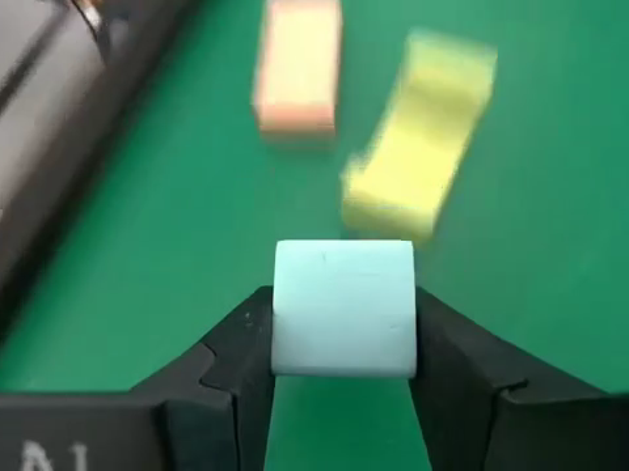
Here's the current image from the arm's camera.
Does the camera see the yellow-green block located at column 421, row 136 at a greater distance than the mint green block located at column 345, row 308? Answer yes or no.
yes
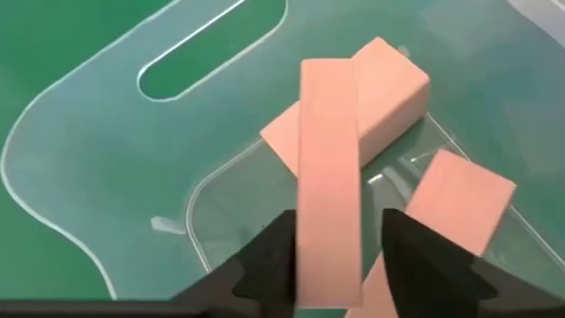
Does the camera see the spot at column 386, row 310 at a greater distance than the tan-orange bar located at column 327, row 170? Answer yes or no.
yes
